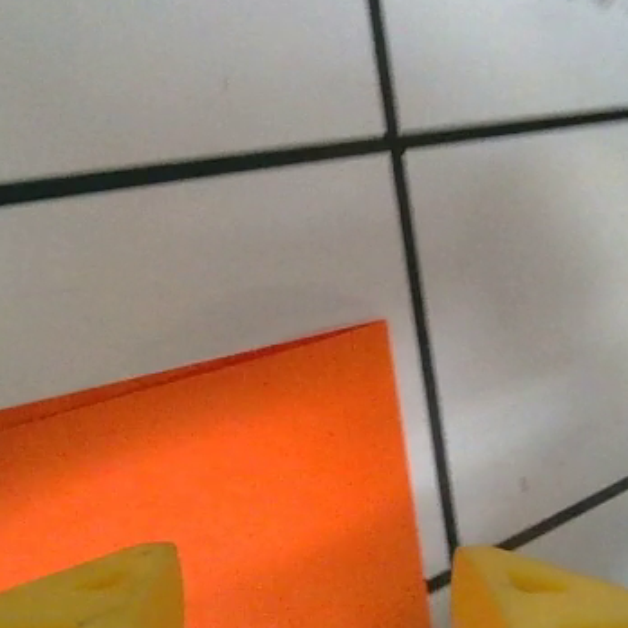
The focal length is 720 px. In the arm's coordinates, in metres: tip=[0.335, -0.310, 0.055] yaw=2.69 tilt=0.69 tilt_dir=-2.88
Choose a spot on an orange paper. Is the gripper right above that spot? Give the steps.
Orange paper: pixel (260, 461)
Where the gripper would land: (183, 496)
Offset right in the image ≈ 0.016 m
Offset up in the image ≈ 0.006 m
Image right, in the arm's axes = (cos(yaw), sin(yaw)) = (cos(2.69), sin(2.69)) = (-0.900, 0.436)
Image up, in the arm's axes = (-sin(yaw), cos(yaw)) = (-0.436, -0.900)
Move = offset right · image right + offset up · image up = 0.016 · (-0.900, 0.436) + 0.006 · (-0.436, -0.900) = (-0.017, 0.002) m
New position = tip + move = (0.335, -0.310) + (-0.017, 0.002) = (0.318, -0.308) m
Length of the move = √((-0.017)² + 0.002²) = 0.017 m
Lined up (within 0.02 m)? 0.017 < 0.02, so yes
